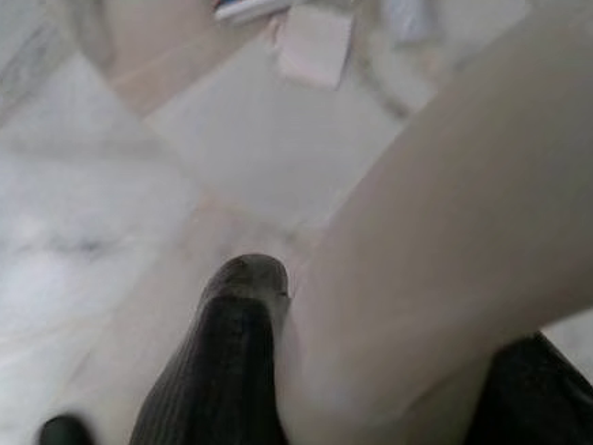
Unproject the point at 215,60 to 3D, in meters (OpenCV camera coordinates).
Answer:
(-0.108, -0.214, 0.731)

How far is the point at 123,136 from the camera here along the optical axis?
70.4 centimetres

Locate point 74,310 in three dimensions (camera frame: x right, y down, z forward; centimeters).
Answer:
(-27.4, 10.9, 66.1)

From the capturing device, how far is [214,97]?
72.3 centimetres

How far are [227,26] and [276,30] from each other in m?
0.066

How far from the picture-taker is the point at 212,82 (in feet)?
2.381

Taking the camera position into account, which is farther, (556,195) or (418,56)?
(418,56)

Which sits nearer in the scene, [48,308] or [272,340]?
[272,340]

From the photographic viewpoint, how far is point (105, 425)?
2.103ft

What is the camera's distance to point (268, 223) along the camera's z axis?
0.702 m

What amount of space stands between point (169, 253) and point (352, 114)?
0.983ft

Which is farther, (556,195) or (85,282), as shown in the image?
(85,282)

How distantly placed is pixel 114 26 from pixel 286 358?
759 mm

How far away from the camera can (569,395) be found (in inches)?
2.51

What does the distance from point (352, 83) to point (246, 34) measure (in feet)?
0.512

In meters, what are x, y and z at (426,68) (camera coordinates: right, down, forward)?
(0.173, -0.206, 0.756)

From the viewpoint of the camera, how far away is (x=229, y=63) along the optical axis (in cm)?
73.2

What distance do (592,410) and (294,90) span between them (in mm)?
699

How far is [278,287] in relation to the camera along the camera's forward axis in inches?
3.03

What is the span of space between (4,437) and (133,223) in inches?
11.71

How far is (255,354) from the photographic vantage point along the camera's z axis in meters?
0.061
